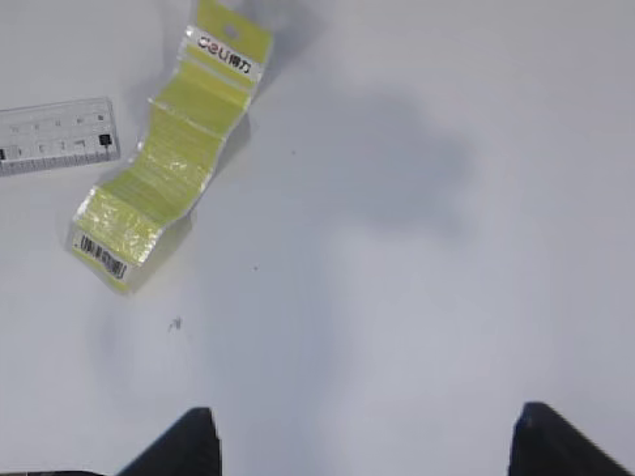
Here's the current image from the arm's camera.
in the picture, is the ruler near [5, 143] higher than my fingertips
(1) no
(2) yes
2
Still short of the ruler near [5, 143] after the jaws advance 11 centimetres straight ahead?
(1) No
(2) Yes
2
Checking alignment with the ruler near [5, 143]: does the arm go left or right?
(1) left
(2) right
1
